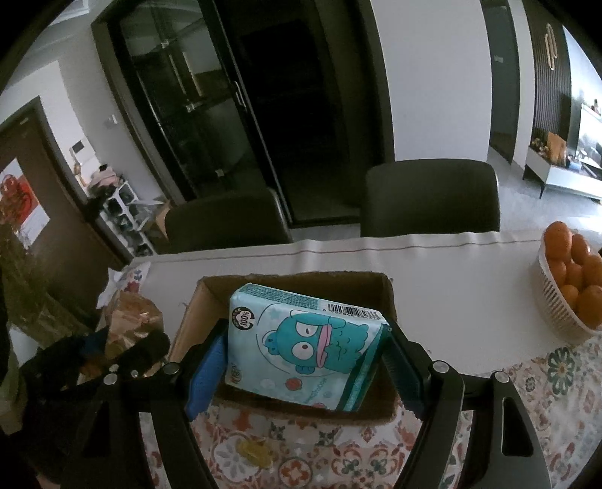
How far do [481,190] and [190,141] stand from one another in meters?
1.57

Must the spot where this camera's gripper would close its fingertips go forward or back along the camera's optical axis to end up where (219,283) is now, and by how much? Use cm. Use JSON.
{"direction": "forward", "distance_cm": 14.7}

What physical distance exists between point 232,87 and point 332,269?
116.8 cm

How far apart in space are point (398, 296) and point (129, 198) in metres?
1.92

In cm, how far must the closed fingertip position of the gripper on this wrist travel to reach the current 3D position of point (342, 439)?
23.5

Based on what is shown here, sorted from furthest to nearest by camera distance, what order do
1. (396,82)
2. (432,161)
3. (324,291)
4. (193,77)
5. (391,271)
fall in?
(193,77), (396,82), (432,161), (391,271), (324,291)

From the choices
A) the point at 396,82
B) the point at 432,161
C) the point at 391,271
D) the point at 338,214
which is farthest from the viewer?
the point at 338,214

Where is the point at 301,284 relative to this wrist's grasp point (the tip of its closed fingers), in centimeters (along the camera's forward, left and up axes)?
(12.2, 0.4, 0.9)

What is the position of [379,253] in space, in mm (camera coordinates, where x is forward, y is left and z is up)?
(434, -145, 11)

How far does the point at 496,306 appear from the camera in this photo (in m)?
0.29

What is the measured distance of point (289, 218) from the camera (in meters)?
1.72

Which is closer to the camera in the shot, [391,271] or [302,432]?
[302,432]

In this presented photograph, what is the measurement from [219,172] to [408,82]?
1.26m

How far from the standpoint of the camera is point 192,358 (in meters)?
0.08

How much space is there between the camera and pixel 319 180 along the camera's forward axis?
4.828 feet

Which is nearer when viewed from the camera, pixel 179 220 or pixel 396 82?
pixel 179 220

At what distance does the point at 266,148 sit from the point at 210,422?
136.8cm

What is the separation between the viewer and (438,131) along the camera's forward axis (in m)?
0.92

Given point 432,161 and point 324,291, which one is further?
point 432,161

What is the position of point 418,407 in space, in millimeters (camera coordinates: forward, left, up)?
(61, -39, -52)

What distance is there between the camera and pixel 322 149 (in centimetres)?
129.5

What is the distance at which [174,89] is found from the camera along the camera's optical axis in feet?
3.16

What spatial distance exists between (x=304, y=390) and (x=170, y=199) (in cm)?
180.5

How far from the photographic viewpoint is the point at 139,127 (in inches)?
41.84

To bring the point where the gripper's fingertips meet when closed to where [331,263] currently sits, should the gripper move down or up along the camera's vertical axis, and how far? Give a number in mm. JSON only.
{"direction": "up", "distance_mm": 27}

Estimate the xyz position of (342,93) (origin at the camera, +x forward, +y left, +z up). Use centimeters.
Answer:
(102.9, -21.2, 91.0)

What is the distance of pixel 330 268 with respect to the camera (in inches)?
17.29
